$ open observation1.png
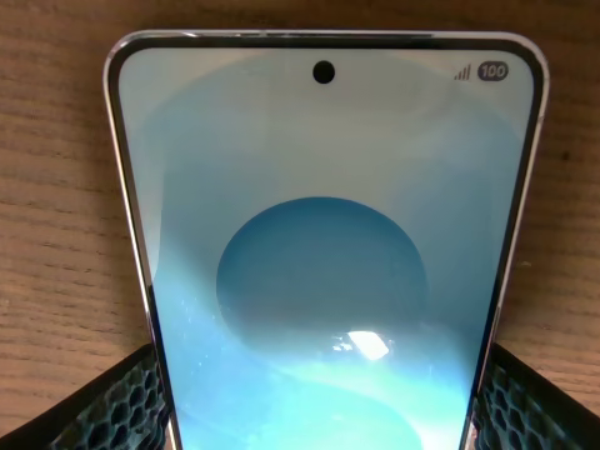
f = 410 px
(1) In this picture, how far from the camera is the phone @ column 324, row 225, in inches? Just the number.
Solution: 2.8
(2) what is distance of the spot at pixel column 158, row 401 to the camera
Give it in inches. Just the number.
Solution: 3.6
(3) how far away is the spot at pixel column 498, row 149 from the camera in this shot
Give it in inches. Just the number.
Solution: 2.6
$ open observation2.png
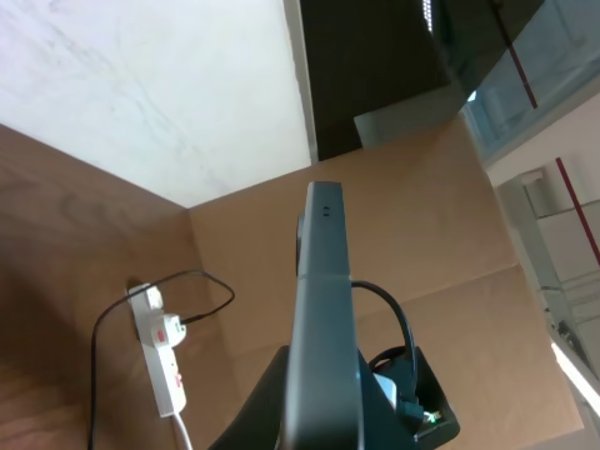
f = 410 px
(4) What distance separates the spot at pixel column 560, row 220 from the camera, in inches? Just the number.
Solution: 115.8
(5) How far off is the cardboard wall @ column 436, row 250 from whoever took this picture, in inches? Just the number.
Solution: 39.9
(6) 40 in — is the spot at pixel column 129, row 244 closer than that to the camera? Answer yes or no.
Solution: Yes
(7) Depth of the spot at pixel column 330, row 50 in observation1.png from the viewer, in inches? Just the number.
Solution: 2.4
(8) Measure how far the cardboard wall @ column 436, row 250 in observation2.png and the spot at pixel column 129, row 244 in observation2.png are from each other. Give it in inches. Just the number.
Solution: 27.9
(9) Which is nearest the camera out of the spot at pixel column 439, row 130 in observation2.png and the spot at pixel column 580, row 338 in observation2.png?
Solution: spot at pixel column 439, row 130 in observation2.png
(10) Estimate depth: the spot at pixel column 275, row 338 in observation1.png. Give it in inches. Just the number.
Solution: 3.2
